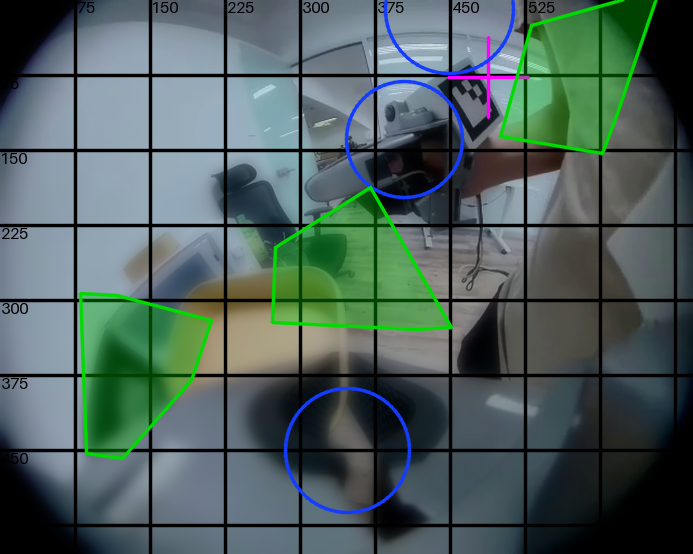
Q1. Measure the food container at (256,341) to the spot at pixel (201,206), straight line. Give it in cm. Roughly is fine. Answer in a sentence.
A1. Measured point to point, the food container at (256,341) and the spot at pixel (201,206) are 114 centimetres apart.

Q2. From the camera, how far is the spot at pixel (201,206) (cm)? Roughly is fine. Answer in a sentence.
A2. From where the picture was taken, the spot at pixel (201,206) is about 78 centimetres away.

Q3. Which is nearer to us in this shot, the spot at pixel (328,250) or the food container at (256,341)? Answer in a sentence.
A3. Out of the spot at pixel (328,250) and the food container at (256,341), closest to the camera is the food container at (256,341).

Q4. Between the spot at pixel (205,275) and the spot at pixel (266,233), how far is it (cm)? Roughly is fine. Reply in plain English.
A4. Straight-line distance, the spot at pixel (266,233) to the spot at pixel (205,275): 69 centimetres.

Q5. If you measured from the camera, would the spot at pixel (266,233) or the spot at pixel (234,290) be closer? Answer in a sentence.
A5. Between the spot at pixel (234,290) and the spot at pixel (266,233), the nearer to the camera turns out to be the spot at pixel (234,290).

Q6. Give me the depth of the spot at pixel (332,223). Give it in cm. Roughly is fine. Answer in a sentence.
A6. The range from the camera to the spot at pixel (332,223) is 261 centimetres.

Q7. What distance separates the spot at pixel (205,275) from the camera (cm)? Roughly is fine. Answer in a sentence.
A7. The camera sees the spot at pixel (205,275) at a depth of 42 centimetres.

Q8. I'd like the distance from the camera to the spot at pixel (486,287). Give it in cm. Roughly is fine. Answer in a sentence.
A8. Relative to the camera, the spot at pixel (486,287) sits at a depth of 117 centimetres.

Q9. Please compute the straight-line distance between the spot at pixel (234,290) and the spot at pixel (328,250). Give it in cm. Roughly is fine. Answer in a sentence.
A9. Measured point to point, the spot at pixel (234,290) and the spot at pixel (328,250) are 104 centimetres apart.

